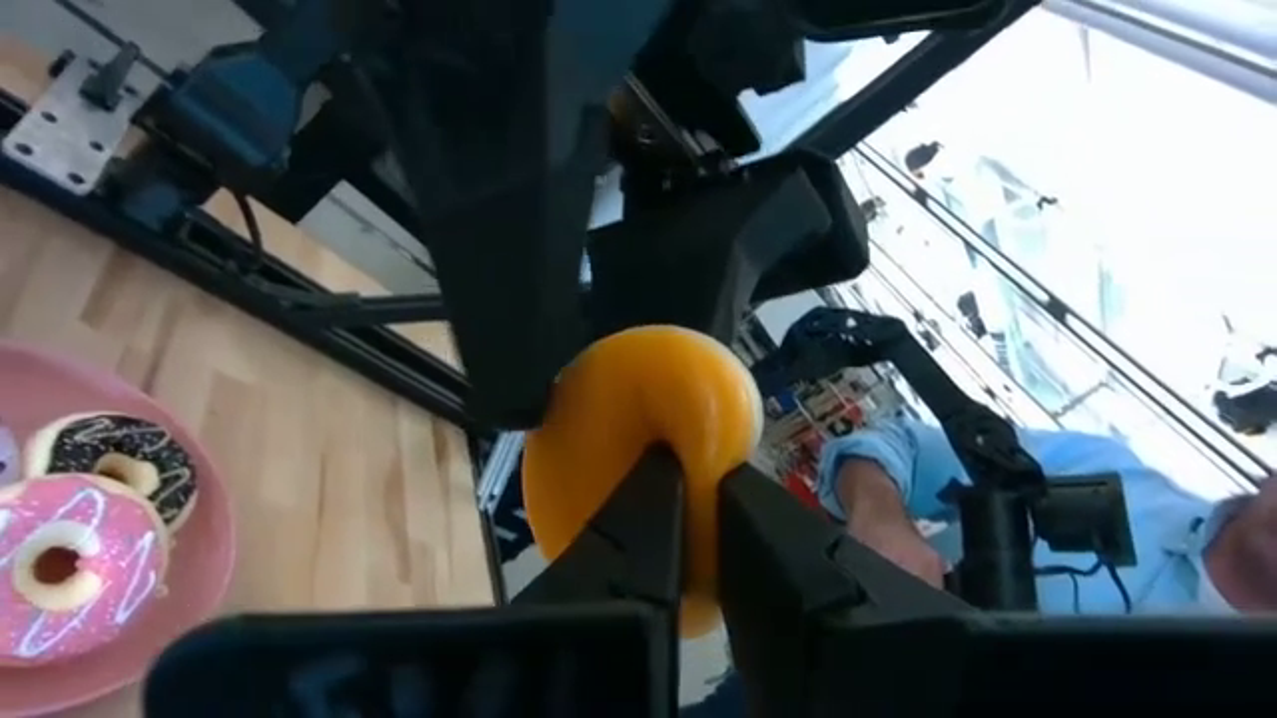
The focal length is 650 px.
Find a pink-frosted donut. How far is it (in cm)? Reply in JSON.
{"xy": [82, 527], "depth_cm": 30.0}
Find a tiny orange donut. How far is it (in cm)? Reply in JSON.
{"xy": [653, 387], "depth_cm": 10.4}
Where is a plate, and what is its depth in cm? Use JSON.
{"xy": [54, 387], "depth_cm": 36.7}
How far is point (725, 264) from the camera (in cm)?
14.6
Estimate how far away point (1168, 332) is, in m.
2.600
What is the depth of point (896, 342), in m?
0.672
